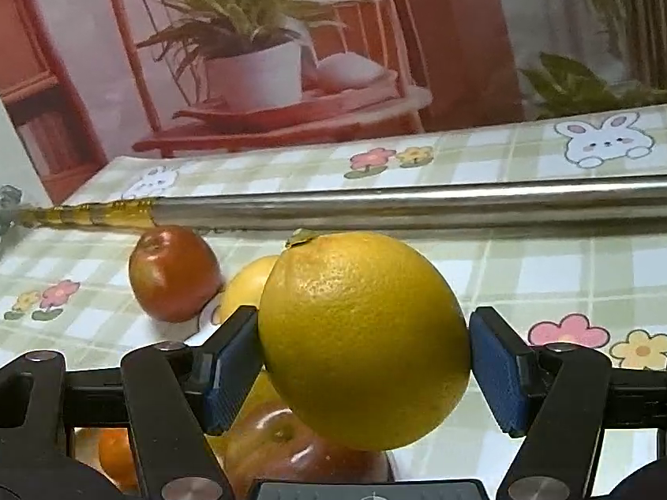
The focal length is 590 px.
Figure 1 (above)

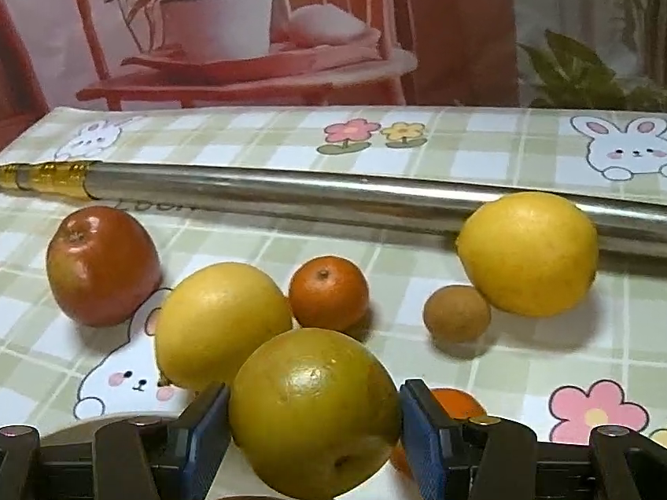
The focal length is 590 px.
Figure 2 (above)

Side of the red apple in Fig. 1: left.
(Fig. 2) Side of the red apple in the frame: left.
